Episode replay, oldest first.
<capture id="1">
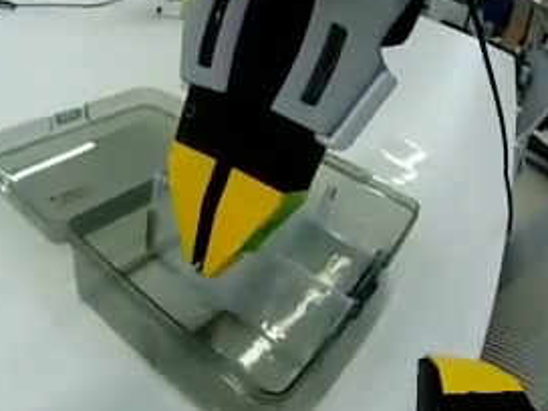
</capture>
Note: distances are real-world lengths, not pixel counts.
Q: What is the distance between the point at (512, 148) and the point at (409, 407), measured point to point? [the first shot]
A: 47.3 centimetres
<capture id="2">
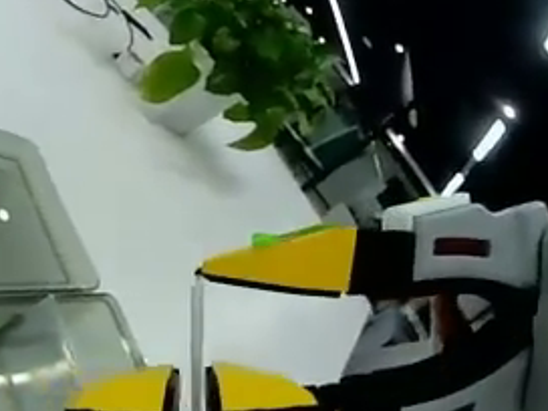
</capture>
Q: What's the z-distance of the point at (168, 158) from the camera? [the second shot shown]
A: 58.4 centimetres
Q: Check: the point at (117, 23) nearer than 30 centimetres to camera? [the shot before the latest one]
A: no
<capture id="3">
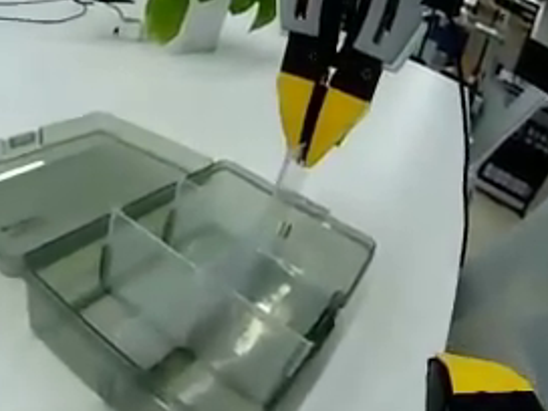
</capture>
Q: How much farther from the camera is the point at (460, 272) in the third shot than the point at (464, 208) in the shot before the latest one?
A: 22.6 centimetres
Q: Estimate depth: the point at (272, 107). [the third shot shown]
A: 56.2 centimetres
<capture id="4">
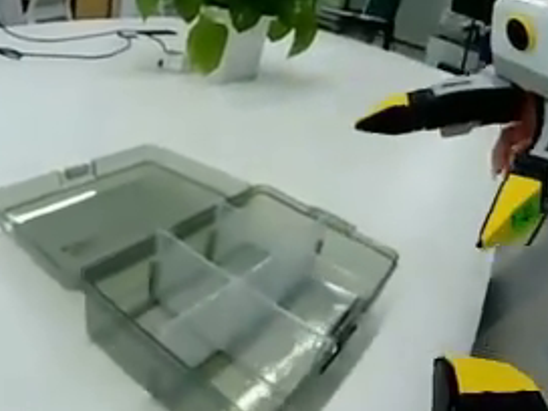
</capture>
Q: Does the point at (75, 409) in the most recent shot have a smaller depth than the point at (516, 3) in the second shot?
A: yes
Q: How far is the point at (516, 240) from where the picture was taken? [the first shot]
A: 34.9 centimetres
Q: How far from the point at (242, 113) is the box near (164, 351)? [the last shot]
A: 47.1 centimetres
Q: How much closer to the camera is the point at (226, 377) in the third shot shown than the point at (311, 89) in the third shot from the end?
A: 46.3 centimetres
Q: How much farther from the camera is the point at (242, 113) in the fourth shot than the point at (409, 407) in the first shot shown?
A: 40.7 centimetres
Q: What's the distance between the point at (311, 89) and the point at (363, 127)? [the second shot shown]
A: 157.5 centimetres
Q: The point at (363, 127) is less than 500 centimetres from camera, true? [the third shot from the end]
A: yes
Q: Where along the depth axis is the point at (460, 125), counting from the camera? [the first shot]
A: 54.7 centimetres
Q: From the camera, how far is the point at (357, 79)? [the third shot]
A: 20.1 centimetres
